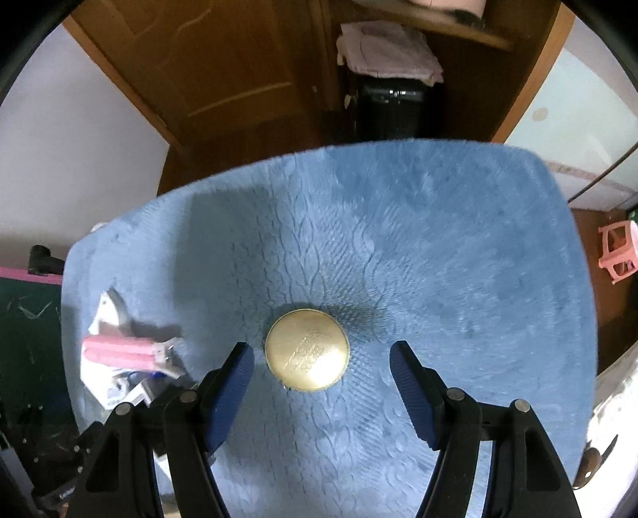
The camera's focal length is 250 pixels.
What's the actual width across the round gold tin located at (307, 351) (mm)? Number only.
53
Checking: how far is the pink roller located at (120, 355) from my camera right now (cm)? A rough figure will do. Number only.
14
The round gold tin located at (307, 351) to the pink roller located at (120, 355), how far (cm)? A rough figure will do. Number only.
15
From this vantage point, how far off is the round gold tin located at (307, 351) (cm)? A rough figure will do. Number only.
14
